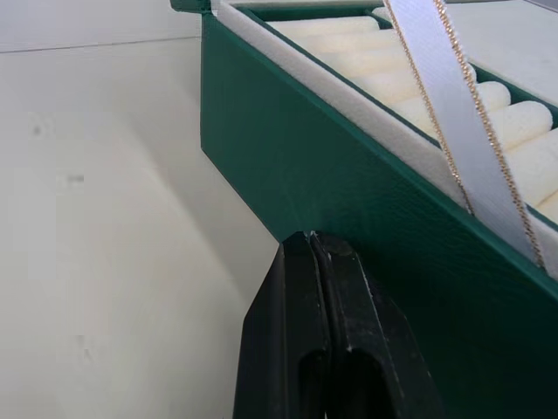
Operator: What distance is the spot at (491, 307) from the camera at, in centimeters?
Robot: about 6.5 cm
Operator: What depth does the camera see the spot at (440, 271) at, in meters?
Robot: about 0.070 m
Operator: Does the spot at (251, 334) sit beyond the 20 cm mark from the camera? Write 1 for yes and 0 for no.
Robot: 0
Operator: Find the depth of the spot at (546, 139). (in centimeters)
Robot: about 11.6 cm
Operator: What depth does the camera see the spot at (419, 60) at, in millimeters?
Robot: about 62 mm
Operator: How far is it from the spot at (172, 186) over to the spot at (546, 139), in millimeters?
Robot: about 133 mm
